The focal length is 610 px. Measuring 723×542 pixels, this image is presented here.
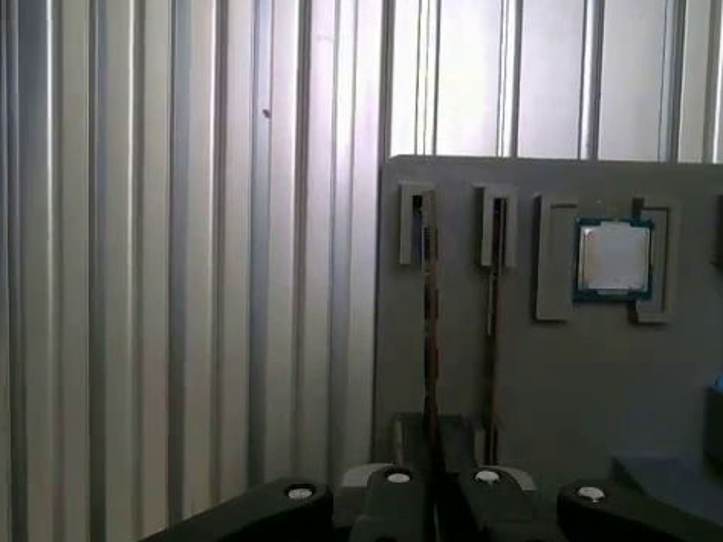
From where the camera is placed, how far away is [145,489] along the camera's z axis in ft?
1.016

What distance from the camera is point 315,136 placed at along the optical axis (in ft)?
0.946

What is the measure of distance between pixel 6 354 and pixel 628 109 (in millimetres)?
327

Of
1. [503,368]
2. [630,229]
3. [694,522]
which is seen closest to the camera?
[694,522]

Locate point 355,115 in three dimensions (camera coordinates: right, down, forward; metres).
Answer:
(-0.003, -0.075, 0.287)

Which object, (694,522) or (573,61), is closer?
(694,522)

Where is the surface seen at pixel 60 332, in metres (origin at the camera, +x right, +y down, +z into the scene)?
(-0.148, 0.030, 0.304)

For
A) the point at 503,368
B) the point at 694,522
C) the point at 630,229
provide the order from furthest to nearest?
the point at 503,368 > the point at 630,229 > the point at 694,522

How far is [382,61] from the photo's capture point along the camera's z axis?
284mm

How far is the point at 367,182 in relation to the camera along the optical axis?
0.289m

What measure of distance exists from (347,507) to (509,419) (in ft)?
0.644

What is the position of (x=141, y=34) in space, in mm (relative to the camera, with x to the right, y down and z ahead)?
(-105, -114, 287)

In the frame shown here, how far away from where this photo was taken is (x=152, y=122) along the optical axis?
0.291 metres

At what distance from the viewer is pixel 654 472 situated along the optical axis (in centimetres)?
27.5

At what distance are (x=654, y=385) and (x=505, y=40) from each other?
18.1 cm

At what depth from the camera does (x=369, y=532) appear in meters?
0.094

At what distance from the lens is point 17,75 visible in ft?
0.956

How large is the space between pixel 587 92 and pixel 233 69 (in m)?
0.170

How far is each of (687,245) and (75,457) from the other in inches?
12.47

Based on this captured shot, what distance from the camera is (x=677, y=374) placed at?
11.25 inches

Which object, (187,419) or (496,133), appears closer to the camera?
(496,133)

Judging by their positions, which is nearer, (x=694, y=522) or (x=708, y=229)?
(x=694, y=522)

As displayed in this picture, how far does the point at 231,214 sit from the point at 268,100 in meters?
0.058
